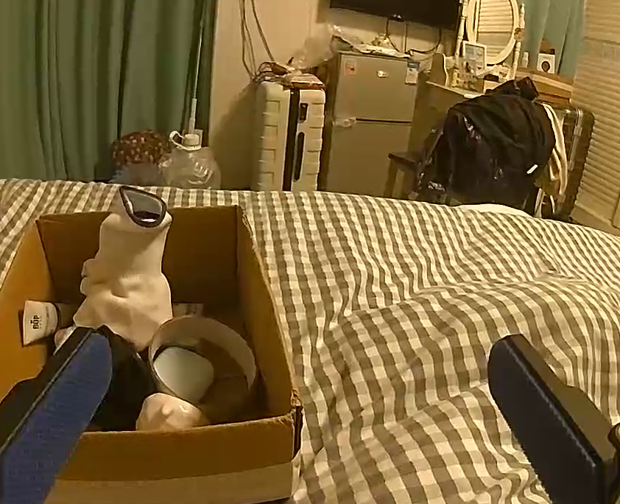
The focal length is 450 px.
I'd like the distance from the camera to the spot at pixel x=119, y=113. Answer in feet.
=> 7.1 feet
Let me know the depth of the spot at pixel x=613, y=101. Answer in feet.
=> 7.2 feet
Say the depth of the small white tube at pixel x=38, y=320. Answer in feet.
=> 1.0 feet
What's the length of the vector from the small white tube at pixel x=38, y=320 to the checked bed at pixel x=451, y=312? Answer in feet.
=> 1.1 feet
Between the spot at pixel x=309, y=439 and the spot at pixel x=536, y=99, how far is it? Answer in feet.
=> 5.0 feet
